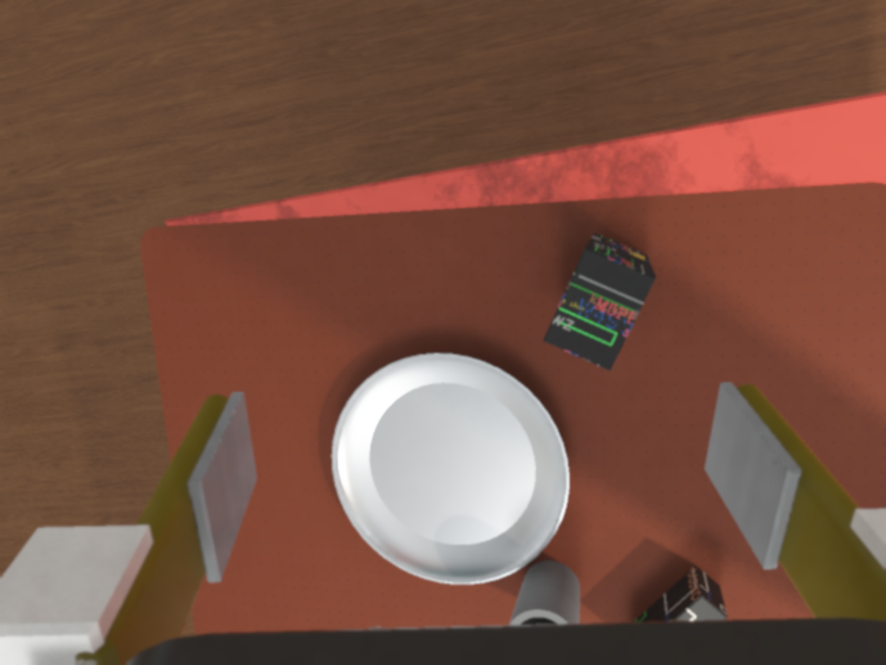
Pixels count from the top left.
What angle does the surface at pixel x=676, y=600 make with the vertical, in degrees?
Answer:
0
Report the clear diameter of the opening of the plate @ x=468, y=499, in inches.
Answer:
5.9
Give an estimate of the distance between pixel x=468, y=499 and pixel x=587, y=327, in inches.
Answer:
7.3
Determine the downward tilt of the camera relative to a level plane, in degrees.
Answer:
72
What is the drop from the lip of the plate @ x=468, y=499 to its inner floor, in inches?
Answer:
0.5
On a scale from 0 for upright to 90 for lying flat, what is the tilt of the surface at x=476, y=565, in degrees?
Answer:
64
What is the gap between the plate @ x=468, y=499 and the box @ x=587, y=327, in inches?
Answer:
2.0
